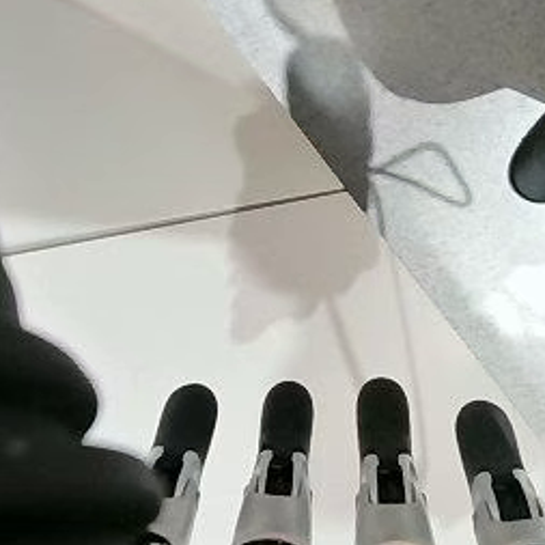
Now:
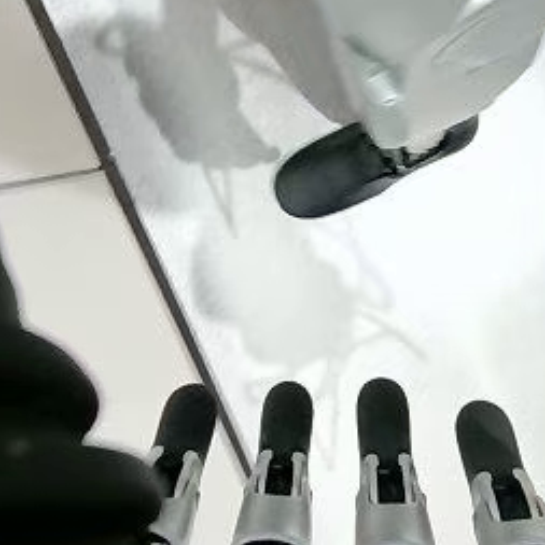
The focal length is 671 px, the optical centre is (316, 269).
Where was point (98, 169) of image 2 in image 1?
[332, 192]
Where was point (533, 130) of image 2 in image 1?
out of view
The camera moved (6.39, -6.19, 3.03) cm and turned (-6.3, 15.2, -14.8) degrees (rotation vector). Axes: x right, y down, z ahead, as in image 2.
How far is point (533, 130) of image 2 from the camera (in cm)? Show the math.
In image 1: out of view, so can't triangulate
Depth ~ 59.1 cm
